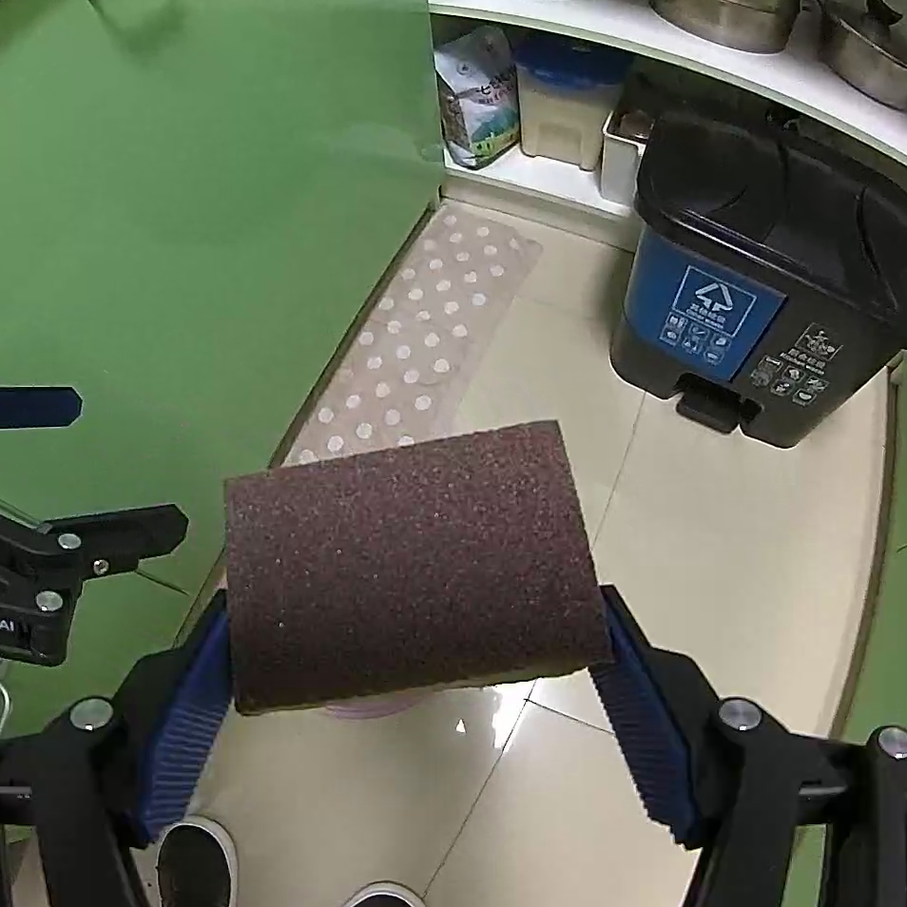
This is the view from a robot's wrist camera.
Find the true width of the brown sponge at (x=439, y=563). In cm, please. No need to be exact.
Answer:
5 centimeters
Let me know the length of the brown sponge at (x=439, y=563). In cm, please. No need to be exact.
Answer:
7 centimeters
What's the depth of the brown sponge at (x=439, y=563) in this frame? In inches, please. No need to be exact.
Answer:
4 inches
